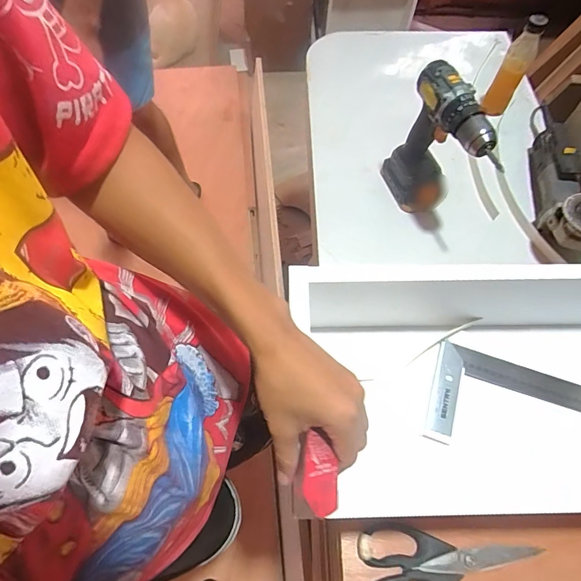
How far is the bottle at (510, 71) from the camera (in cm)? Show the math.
Edges: (544, 14), (486, 114)
True size ≈ 22.3 cm
Apparent size = √((544 - 486)² + (114 - 14)²) = 116 px
Focal length ≈ 400 px
Depth = focal length × true size / apparent size = 400 × 22.3 / 116 = 76.9 cm
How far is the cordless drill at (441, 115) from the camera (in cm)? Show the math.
Edges: (440, 59), (500, 171)
True size ≈ 20.2 cm
Apparent size = √((500 - 440)² + (171 - 59)²) = 127 px
Depth = focal length × true size / apparent size = 400 × 20.2 / 127 = 63.6 cm
